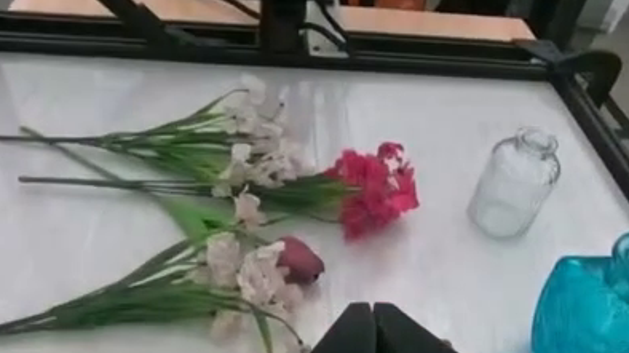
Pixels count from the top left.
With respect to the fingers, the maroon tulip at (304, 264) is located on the left.
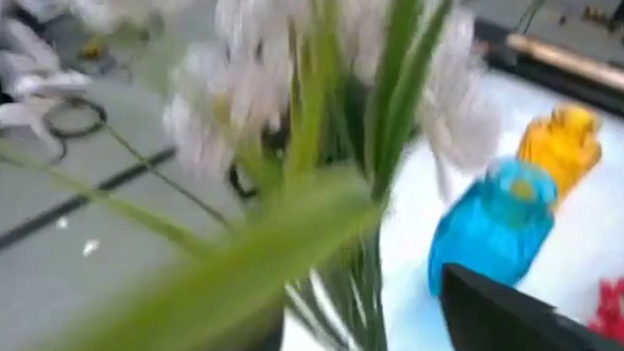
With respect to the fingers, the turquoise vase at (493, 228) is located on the right.
